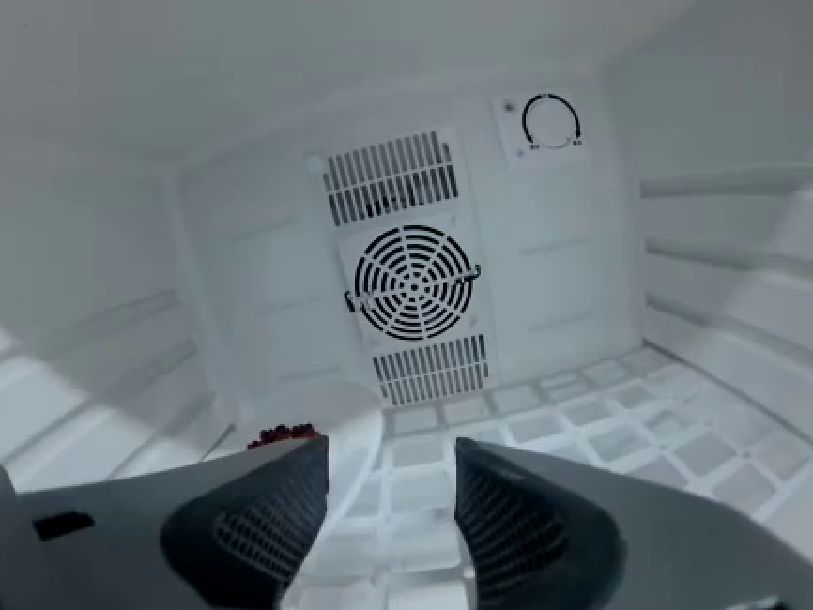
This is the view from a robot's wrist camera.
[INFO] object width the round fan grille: 8 cm
